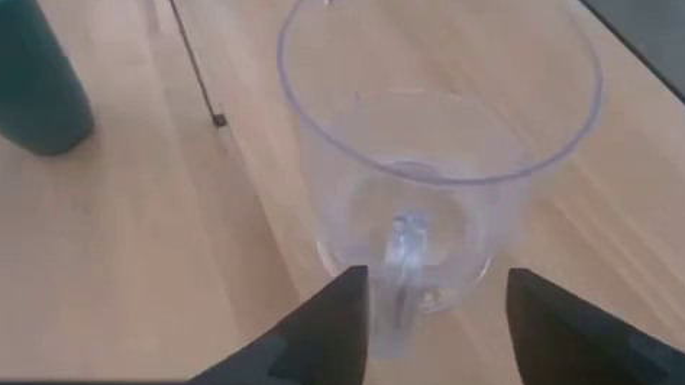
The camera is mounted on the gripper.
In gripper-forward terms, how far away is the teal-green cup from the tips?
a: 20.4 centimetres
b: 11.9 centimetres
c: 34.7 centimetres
a: 20.4 centimetres
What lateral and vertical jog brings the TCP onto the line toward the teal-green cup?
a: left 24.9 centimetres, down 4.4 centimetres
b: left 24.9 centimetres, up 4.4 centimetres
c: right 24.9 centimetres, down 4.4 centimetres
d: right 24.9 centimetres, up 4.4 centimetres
b: left 24.9 centimetres, up 4.4 centimetres
